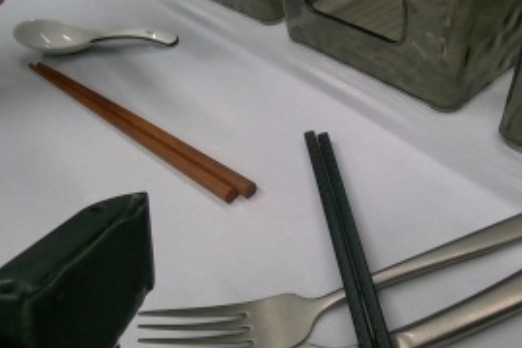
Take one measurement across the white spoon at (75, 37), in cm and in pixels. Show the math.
Actual size ≈ 13.7 cm
Edge pixels: (14, 37), (177, 37)
Size in pixels = 177 - 14 = 163 px
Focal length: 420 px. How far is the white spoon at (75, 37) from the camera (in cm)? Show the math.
Distance = focal length · actual size / size in pixels = 420 · 13.7 / 163 = 35.3 cm
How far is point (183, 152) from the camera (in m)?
0.23
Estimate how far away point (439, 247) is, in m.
0.17
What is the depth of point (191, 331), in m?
0.17
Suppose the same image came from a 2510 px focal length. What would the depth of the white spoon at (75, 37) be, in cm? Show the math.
Distance = focal length · actual size / size in pixels = 2510 · 13.7 / 163 = 211.0 cm
